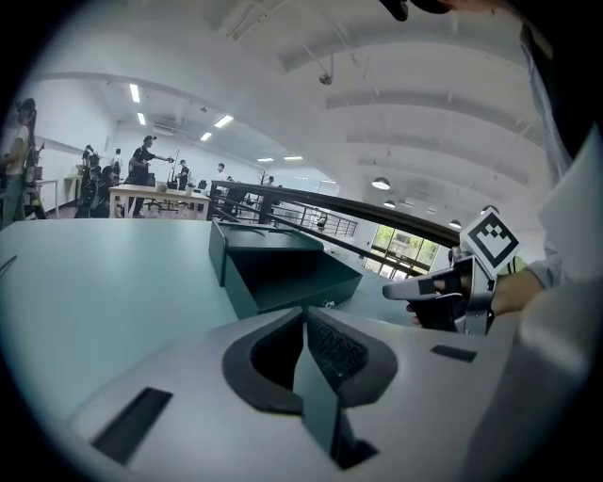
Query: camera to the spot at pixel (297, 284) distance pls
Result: 29.6 centimetres
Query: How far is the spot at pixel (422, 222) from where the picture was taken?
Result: 47.4 centimetres
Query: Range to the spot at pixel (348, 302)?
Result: 26.8 centimetres
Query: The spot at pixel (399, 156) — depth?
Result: 345.9 centimetres
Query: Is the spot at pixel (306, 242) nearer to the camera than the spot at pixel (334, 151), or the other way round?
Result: the spot at pixel (306, 242)
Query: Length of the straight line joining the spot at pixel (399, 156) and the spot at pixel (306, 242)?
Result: 497.2 centimetres
